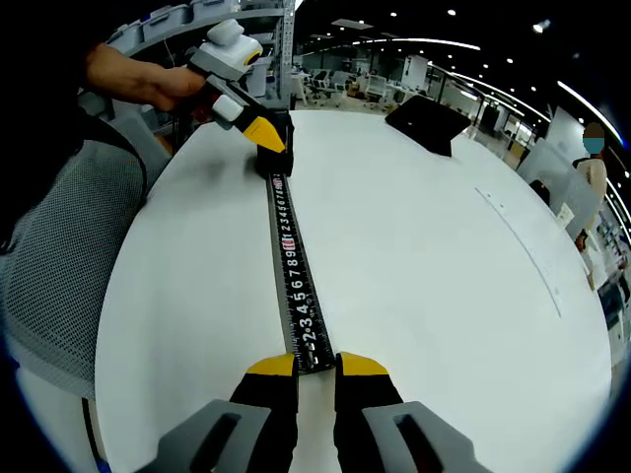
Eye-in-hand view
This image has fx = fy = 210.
the black numbered blade at (291, 256) range from camera (cm)	16.3
depth to the point at (266, 261) (cm)	17.2
camera proximity the point at (211, 387) vs the point at (285, 113)	point at (211, 387)
the point at (467, 189) camera depth (cm)	29.9
camera-to-point at (440, 264) distance (cm)	18.5
the black numbered blade at (291, 256)–the point at (266, 261) distance (cm)	2.4
direct distance the point at (355, 100)–the point at (285, 113) (cm)	438.4
